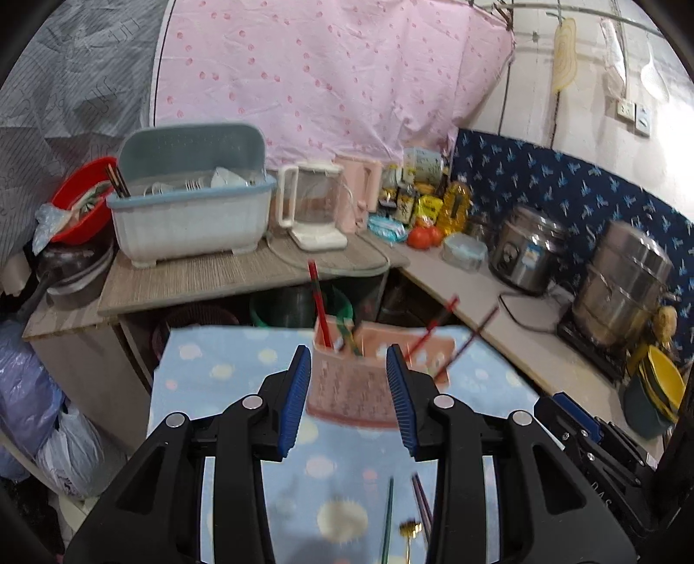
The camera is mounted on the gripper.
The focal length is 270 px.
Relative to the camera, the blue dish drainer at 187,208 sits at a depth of 19 inches.
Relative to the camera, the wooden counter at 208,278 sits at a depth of 20 inches.
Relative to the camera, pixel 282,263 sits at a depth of 25 inches.
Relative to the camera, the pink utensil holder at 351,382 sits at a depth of 12 inches.
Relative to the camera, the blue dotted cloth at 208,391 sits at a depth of 14 inches.
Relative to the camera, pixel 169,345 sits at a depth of 16 inches.
